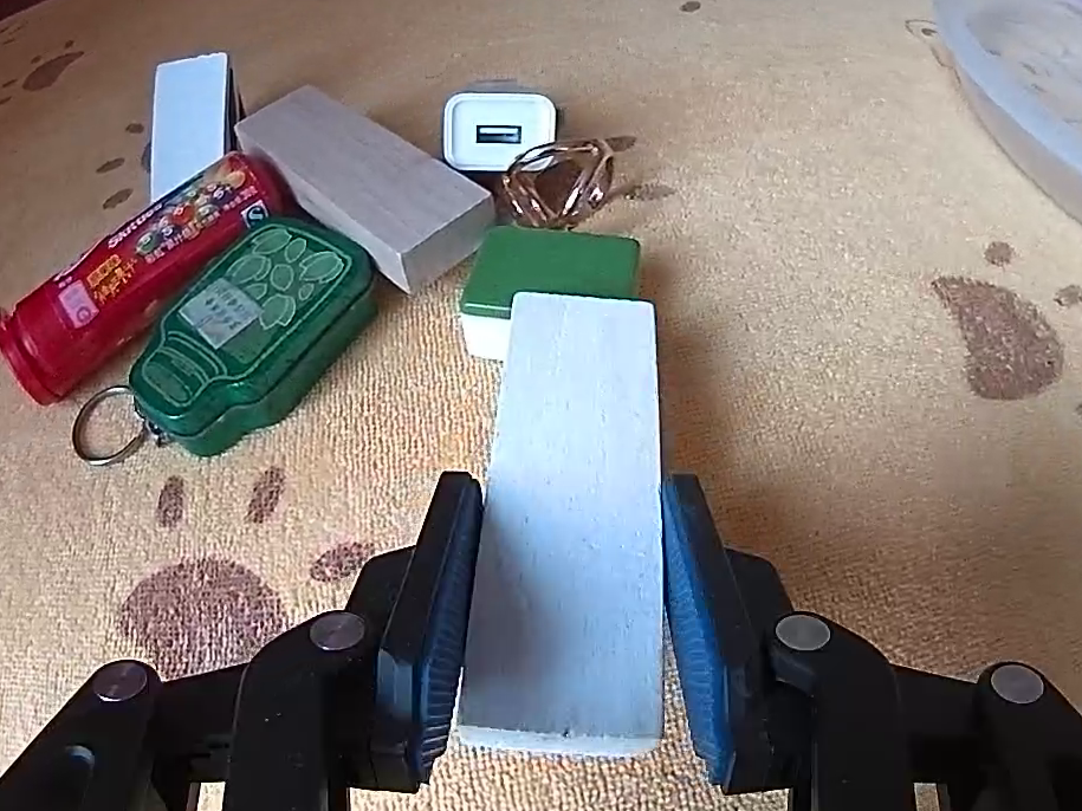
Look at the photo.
1. How do I get the yellow paw-print cover at pixel (799,70) to the location of the pale wooden block at pixel (575,507)? Answer in camera directions: left/right, up/down, forward/back.
1. left: 9.1 centimeters; down: 12.5 centimeters; back: 15.1 centimeters
2. left: 9.1 centimeters; up: 12.5 centimeters; back: 15.1 centimeters
3. right: 9.1 centimeters; down: 12.5 centimeters; back: 15.1 centimeters
4. right: 9.1 centimeters; up: 12.5 centimeters; back: 15.1 centimeters
1.
2. Camera directions only: what left/right, up/down and forward/back move takes the green tile at pixel (551,265) to the pale wooden block at pixel (575,507)?
1. right: 0.5 centimeters; down: 4.2 centimeters; back: 5.4 centimeters
2. right: 0.5 centimeters; up: 4.2 centimeters; back: 5.4 centimeters
1.
3. To get the yellow paw-print cover at pixel (799,70) over to the green tin at pixel (256,330), would it have to go right or left in the image?
1. left
2. right
1.
4. How far should the green tile at pixel (551,265) move left/right, up/down and forward/back, in the camera's frame, to reach where the white block at pixel (190,111) is?
1. left: 12.0 centimeters; down: 5.4 centimeters; forward: 4.2 centimeters
2. right: 12.0 centimeters; up: 5.4 centimeters; forward: 4.2 centimeters
3. right: 12.0 centimeters; down: 5.4 centimeters; forward: 4.2 centimeters
4. left: 12.0 centimeters; up: 5.4 centimeters; forward: 4.2 centimeters
4.
